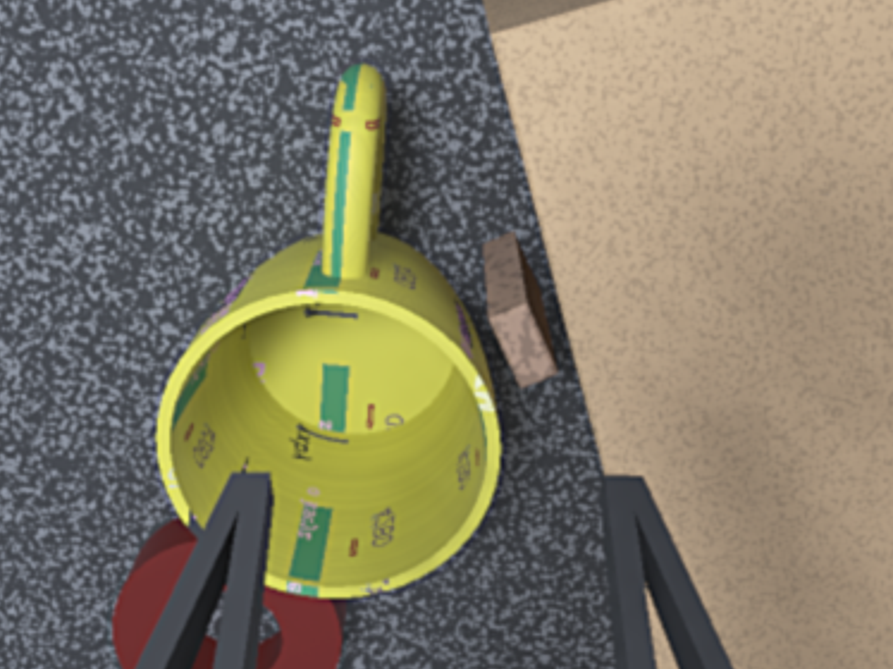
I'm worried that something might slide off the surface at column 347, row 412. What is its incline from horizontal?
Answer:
approximately 0 degrees
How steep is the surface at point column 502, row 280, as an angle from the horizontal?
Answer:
approximately 90 degrees
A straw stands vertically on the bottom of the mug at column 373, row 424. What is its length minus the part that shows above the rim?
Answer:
approximately 67 mm
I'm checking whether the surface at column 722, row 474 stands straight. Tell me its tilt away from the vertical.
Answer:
approximately 90 degrees
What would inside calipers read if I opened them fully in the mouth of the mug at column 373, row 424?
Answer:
approximately 70 mm
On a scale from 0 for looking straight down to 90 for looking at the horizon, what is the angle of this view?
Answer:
approximately 21 degrees
